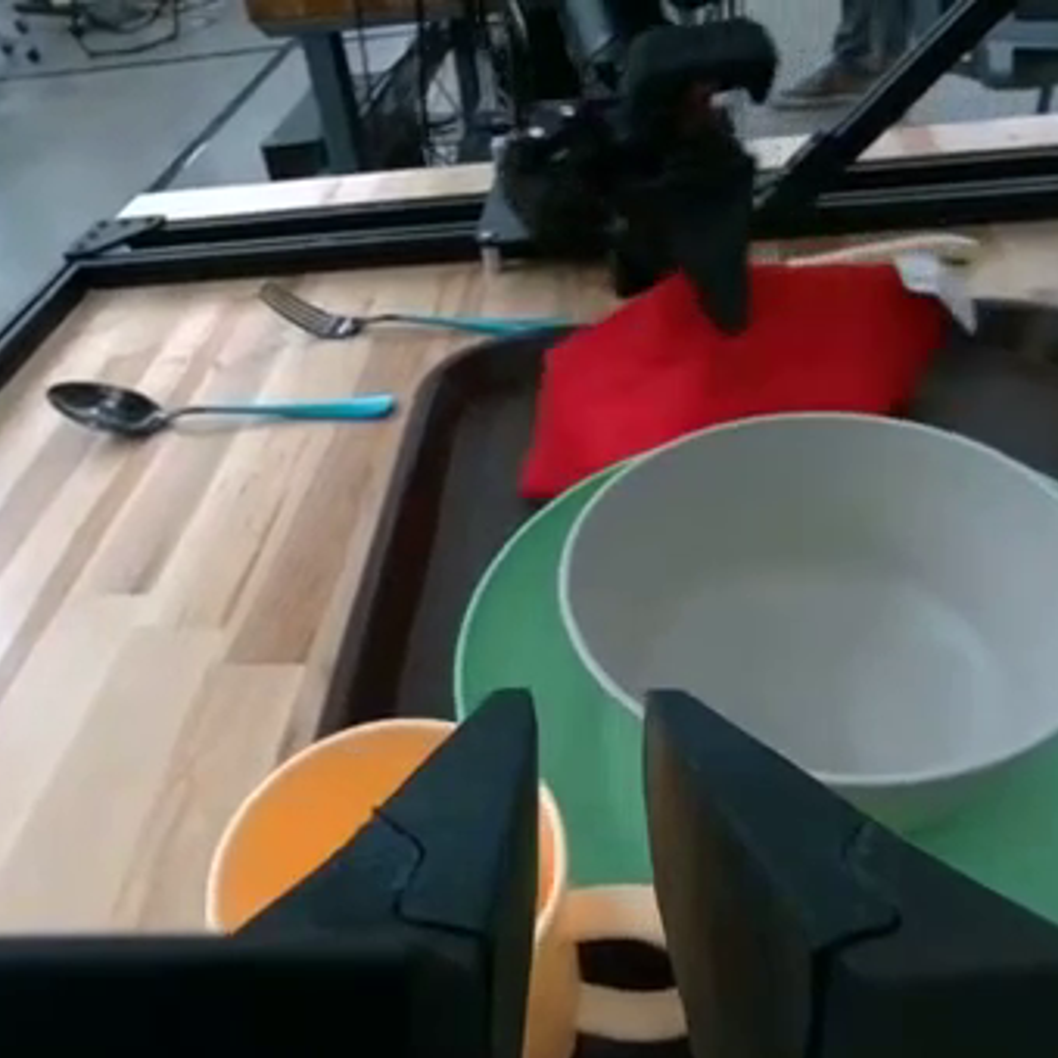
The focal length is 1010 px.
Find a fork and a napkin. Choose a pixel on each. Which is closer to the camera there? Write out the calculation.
Fork: pixel (328, 325), depth ≈ 64.6 cm
Napkin: pixel (651, 374), depth ≈ 51.2 cm
Depths: 51.2 < 64.6
Closer: napkin
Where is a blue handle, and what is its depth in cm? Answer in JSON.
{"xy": [424, 322], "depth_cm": 63.4}
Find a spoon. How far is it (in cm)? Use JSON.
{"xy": [113, 409], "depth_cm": 57.5}
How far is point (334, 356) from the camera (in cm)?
61.6
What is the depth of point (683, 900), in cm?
8.8
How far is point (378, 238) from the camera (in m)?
0.706
